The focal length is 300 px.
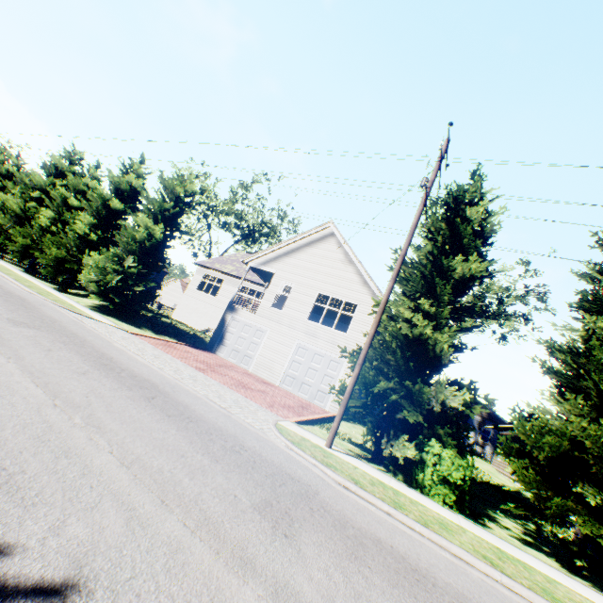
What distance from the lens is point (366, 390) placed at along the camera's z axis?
9.91 m

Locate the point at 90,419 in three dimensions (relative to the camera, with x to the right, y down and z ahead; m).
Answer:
(-2.93, 1.65, 4.20)

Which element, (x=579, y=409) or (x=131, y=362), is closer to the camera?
(x=131, y=362)

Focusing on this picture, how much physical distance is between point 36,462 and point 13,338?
4.79 m

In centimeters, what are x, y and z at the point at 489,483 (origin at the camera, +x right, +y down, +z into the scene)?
(916, 888, 1469)

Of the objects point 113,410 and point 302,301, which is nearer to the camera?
point 113,410

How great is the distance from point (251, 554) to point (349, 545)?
5.62ft

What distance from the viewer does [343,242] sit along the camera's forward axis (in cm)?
1956

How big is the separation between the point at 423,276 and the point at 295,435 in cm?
703

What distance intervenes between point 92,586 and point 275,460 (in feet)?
14.3

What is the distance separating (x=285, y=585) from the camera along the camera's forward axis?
9.03ft

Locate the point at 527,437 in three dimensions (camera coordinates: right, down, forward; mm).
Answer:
(6941, 4188, 9273)

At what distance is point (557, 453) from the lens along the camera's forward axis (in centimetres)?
859

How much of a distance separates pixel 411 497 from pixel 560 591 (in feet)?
9.64

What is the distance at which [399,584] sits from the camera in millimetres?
3619

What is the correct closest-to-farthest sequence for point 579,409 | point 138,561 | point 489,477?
point 138,561
point 579,409
point 489,477

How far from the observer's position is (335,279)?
19234 millimetres

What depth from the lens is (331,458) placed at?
7.92m

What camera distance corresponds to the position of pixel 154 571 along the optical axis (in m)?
2.28

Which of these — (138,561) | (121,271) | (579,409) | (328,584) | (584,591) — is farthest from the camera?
(121,271)

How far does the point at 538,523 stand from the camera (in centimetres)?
1167

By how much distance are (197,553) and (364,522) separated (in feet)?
11.2

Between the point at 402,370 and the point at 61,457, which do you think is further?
the point at 402,370
